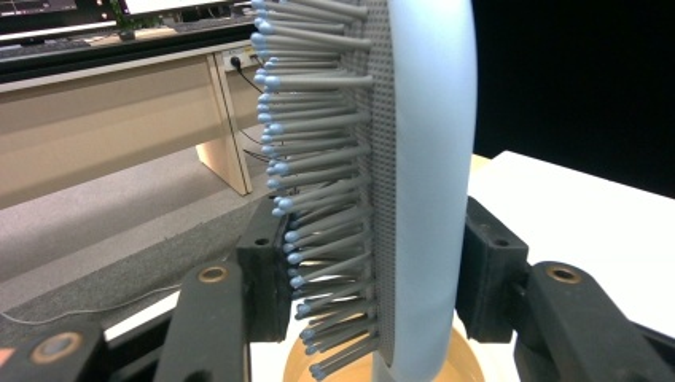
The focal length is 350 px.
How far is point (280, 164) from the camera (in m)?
0.08
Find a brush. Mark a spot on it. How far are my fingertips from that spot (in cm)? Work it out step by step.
Where the fingertips would meet: at (368, 211), depth ≈ 11.2 cm
Brush: at (366, 75), depth ≈ 7.1 cm
Forward = object depth - fingertip depth = 7.1 - 11.2 = -4.1 cm
Right of the fingertips ≈ -0.4 cm
Down from the fingertips ≈ -3.0 cm
Total distance = √(forward² + right² + down²) = √((-4.1)² + (-0.4)² + (-3.0)²) = 5.1 cm
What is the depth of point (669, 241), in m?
0.32
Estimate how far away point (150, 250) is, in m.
1.41
